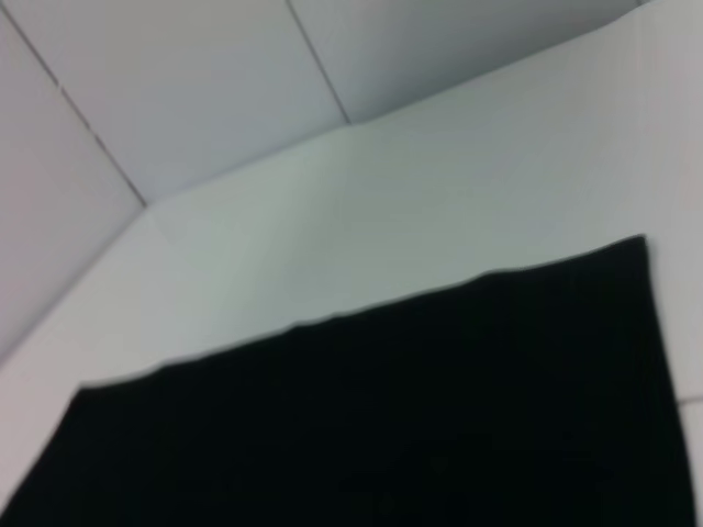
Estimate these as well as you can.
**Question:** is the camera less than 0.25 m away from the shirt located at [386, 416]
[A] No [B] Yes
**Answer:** A

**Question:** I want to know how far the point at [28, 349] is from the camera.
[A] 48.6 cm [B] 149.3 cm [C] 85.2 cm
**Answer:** C

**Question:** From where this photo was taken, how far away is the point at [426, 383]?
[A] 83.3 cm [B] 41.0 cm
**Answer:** B

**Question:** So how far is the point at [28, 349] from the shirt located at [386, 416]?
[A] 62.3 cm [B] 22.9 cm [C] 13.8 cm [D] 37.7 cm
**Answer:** A

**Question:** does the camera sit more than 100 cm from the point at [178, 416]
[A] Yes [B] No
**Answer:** B

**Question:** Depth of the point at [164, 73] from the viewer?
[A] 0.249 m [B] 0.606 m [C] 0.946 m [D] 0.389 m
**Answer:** C

